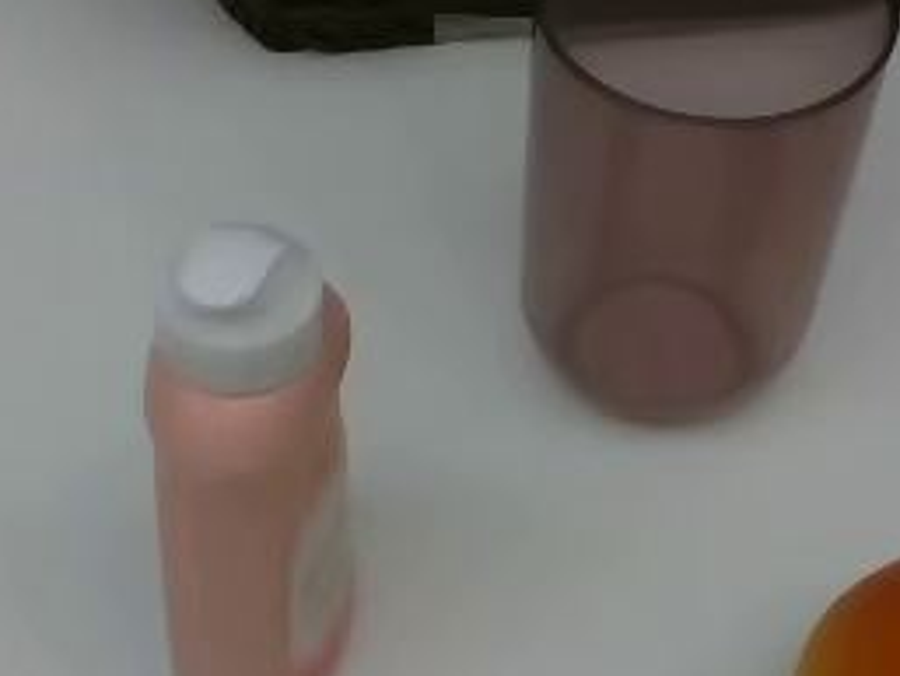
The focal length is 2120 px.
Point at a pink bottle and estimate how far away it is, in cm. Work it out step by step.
Location: (253, 488)
Edges: (154, 479), (346, 473)
Apparent span = sqrt((346 - 154)^2 + (479 - 473)^2) = 192 px
Physical span ≈ 3.5 cm
Distance from the camera = focal length * physical span / apparent span = 2120 * 3.5 / 192 = 38.6 cm
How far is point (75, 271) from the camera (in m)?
0.488
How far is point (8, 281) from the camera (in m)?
0.486
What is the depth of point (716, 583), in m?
0.442
